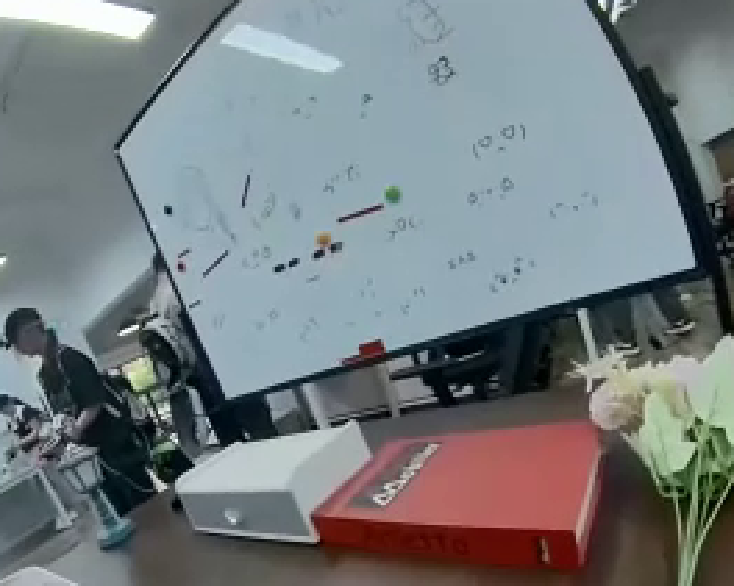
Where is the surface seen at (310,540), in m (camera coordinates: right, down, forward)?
(-0.051, 0.250, 0.374)

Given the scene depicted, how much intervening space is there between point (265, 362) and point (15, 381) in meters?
4.777

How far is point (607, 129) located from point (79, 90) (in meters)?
4.162

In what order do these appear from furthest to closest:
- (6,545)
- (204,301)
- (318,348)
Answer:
1. (6,545)
2. (204,301)
3. (318,348)

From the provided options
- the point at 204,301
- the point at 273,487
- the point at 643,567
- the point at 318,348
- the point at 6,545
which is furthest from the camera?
the point at 6,545

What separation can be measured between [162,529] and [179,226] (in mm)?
856

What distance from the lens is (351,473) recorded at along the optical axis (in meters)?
0.449

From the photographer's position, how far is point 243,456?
1.746 feet

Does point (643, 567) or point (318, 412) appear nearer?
point (643, 567)

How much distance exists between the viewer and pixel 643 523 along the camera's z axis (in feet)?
0.843

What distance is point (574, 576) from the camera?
9.13 inches

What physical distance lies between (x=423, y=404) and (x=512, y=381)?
2293mm

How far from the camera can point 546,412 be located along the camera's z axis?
51.1 centimetres

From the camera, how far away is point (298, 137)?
91.3cm

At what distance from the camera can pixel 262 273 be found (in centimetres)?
103.0

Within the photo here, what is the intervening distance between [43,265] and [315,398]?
4731mm

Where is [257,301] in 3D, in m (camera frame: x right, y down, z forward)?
(-0.276, 0.015, 1.055)

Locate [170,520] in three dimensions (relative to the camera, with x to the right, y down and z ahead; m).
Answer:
(-0.319, 0.369, 0.568)

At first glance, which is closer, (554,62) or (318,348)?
(554,62)

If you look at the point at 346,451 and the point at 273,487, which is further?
the point at 346,451

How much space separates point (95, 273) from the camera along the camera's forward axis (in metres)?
4.464

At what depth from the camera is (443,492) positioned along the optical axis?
0.341m

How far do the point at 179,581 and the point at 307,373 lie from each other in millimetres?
673
